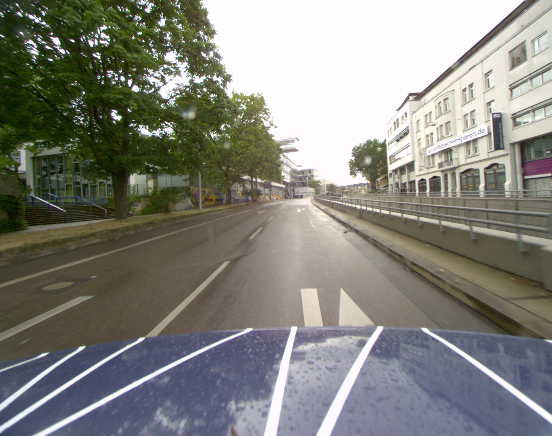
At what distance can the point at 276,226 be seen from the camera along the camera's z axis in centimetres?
1311

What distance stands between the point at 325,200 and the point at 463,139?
20.7 metres

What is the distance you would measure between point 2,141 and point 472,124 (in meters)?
40.4

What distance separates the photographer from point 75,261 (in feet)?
25.9

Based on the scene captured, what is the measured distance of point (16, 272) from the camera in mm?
6959

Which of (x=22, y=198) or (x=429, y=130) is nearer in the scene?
(x=22, y=198)

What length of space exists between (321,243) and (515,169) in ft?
94.7

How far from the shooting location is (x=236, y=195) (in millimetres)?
48930

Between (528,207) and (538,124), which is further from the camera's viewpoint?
(538,124)

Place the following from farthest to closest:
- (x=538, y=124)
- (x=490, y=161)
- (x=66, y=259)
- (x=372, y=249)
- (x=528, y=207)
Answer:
(x=490, y=161)
(x=538, y=124)
(x=528, y=207)
(x=66, y=259)
(x=372, y=249)

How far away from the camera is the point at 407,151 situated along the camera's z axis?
47.1 metres

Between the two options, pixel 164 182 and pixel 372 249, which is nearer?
pixel 372 249

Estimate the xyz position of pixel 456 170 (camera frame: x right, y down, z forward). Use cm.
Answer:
(2528, -661, 3316)

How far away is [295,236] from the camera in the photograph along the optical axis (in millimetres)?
9975

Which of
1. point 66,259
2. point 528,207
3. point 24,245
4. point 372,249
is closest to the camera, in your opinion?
point 372,249

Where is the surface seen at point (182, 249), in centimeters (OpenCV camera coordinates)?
(-305, 103, 876)

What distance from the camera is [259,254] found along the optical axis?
7413 millimetres

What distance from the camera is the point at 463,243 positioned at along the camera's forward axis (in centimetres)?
465

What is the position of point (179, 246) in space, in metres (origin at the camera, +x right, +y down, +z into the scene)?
(-3.36, 0.97, 9.40)

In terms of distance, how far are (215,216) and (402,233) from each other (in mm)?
16620

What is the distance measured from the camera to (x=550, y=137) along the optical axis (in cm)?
2187

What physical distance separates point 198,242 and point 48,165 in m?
41.1

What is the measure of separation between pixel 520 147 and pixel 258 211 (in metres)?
27.4
